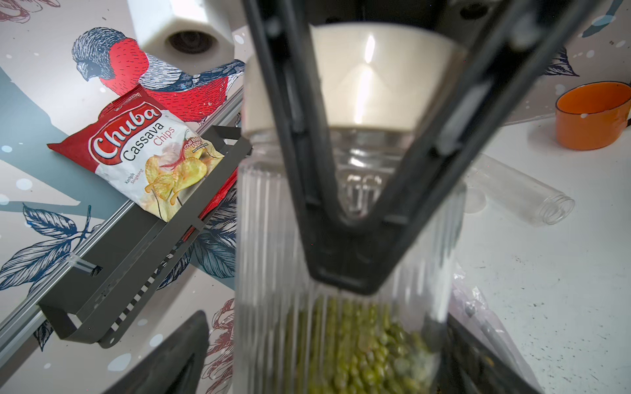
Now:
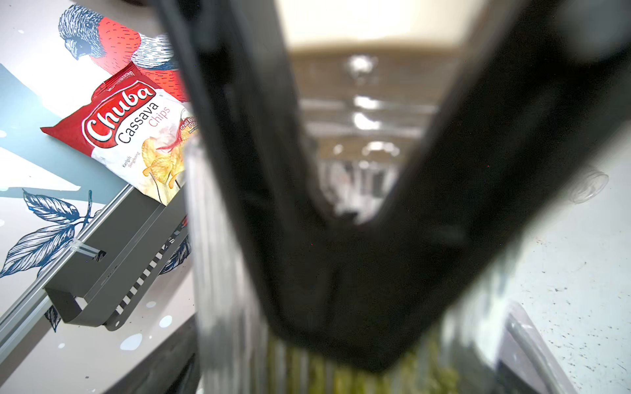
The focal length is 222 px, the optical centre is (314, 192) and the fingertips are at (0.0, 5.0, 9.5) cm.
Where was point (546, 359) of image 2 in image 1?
[516, 359]
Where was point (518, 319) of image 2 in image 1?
[492, 324]
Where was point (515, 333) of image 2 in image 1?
[490, 337]
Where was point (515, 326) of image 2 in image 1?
[490, 331]
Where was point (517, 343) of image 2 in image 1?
[492, 346]
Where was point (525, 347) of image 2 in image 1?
[497, 347]
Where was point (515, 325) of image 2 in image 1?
[490, 330]
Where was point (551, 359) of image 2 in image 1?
[521, 360]
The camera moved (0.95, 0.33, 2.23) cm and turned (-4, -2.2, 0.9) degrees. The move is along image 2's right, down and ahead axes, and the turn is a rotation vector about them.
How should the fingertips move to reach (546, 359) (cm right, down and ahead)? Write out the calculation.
Match in image 1: (516, 359)
Lens distortion: small
Corrected for the turn = (516, 359) rotated by (4, 2.2, -0.9) degrees = (524, 338)
Parallax in x = 524 - 546 = -22 px
Pixels from centre = 524 - 314 = 210 px
Depth = (focal length * move right - pixels from centre * move ahead) / parallax = (222 * 0.95 - 210 * 2.23) / (-22) = (210.9 - 468.3) / (-22) = -257.4 / (-22) = 11.7 cm
Right of the camera: about 12.3 cm
Down from the camera: about 8.3 cm
Offset = (right, down, depth) - fingertips = (12.3, 8.3, 11.7) - (0.0, 5.0, 9.5) = (12.3, 3.3, 2.2) cm
Between the fingers? no
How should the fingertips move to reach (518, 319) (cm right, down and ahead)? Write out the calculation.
Match in image 1: (492, 324)
Lens distortion: small
Corrected for the turn = (492, 324) rotated by (4, 2.2, -0.9) degrees = (501, 305)
Parallax in x = 501 - 518 = -17 px
Pixels from centre = 501 - 314 = 187 px
Depth = (focal length * move right - pixels from centre * move ahead) / parallax = (222 * 0.95 - 187 * 2.23) / (-17) = (210.9 - 417.01) / (-17) = -206.11 / (-17) = 12.1 cm
Right of the camera: about 11.2 cm
Down from the camera: about 6.5 cm
Offset = (right, down, depth) - fingertips = (11.2, 6.5, 12.1) - (0.0, 5.0, 9.5) = (11.2, 1.5, 2.6) cm
Between the fingers? no
